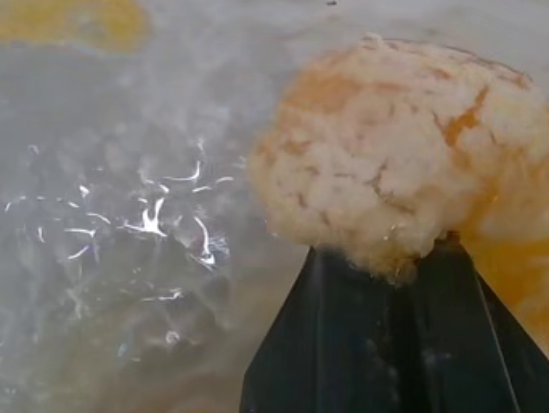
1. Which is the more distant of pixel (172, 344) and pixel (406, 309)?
pixel (172, 344)
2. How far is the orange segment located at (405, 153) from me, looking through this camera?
Somewhere near 73mm.
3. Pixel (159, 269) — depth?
Its depth is about 111mm.
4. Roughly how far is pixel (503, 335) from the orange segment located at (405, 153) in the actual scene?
Roughly 23mm in a straight line.
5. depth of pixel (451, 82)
Roughly 80mm.
